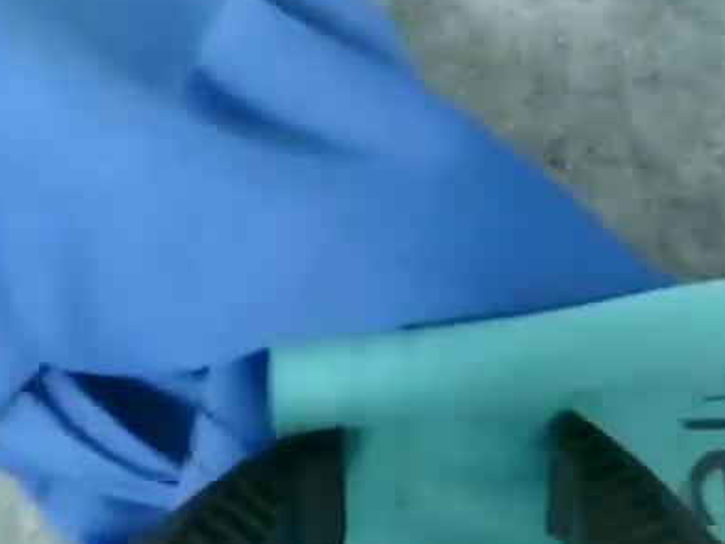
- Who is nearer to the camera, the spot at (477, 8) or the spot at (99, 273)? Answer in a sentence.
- It looks like the spot at (99, 273) is nearer.
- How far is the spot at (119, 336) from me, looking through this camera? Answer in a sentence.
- It's 11.8 cm away.
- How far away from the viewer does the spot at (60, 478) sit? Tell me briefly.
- Roughly 14.2 cm.
